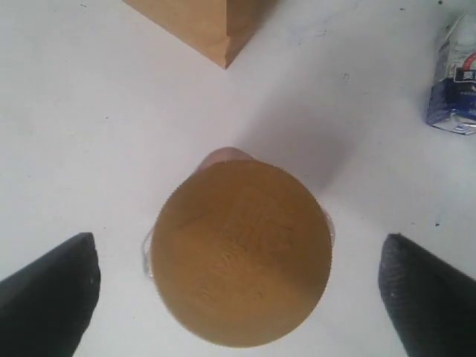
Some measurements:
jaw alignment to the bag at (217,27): 0.017 m to the left and 0.069 m up
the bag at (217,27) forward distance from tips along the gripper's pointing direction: 0.210 m
